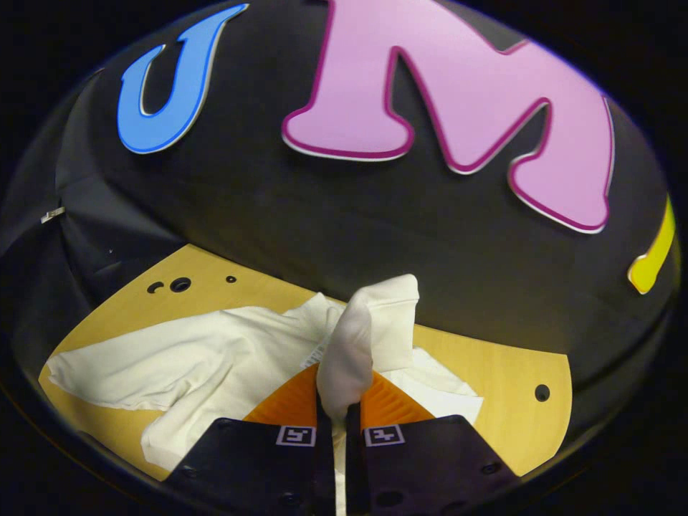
[request] By how much does the camera's distance to the point at (509, 384) exceed its distance to the point at (199, 125)? In mm, please.
[reply] 111
[request] Next: the point at (365, 383) or the point at (401, 156), which is closer to the camera?
[reply] point at (365, 383)
[request] Depth-wise, how much farther is the point at (302, 222) than the point at (434, 144)? In mm, please.
[reply] 133
